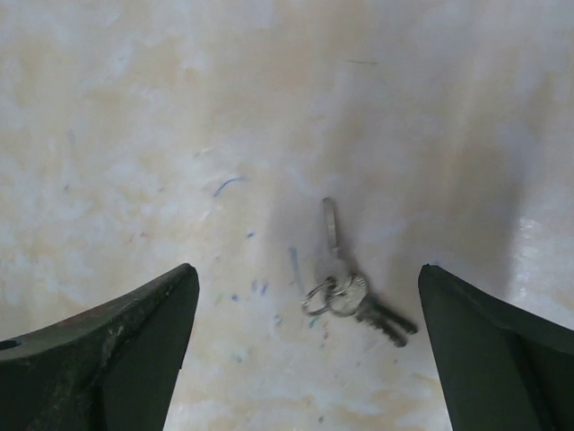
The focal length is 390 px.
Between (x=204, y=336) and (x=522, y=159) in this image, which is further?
(x=204, y=336)

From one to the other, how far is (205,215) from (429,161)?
0.378 ft

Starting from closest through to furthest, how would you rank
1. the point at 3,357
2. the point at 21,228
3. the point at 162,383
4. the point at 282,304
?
the point at 3,357 < the point at 162,383 < the point at 282,304 < the point at 21,228

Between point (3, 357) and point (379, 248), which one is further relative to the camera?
point (379, 248)

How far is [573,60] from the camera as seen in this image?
5.45 inches

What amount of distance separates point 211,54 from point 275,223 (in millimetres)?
89

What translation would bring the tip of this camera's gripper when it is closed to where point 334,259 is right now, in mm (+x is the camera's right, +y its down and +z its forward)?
(13, 0, 36)

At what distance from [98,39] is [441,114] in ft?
0.606

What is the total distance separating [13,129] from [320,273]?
0.209m

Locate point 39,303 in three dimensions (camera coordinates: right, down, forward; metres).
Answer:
(-0.160, 0.057, 0.263)

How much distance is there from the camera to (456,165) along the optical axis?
15.9cm

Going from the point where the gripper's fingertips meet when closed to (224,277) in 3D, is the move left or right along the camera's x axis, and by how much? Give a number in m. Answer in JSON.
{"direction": "left", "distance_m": 0.042}

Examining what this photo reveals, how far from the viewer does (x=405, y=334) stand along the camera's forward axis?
0.579ft

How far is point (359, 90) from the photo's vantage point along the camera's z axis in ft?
0.558

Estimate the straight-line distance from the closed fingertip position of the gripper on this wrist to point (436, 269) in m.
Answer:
0.046

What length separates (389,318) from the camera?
0.178 meters

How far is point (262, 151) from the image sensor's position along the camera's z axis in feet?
0.627

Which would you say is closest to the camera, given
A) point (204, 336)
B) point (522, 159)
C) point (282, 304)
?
point (522, 159)

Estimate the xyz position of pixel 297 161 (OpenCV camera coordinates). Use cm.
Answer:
(0.5, -2.6, 18.5)

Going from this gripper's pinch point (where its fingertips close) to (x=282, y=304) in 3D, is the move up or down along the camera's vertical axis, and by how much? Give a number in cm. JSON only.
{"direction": "down", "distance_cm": 2.4}

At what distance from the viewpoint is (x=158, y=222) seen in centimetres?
22.0

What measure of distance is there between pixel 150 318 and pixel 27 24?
8.57 inches

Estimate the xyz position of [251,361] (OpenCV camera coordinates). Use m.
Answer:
(-0.019, 0.078, 0.210)

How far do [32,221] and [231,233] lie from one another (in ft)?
0.460

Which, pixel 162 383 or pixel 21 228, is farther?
pixel 21 228

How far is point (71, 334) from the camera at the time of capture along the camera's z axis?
0.084 metres

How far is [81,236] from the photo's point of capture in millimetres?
242
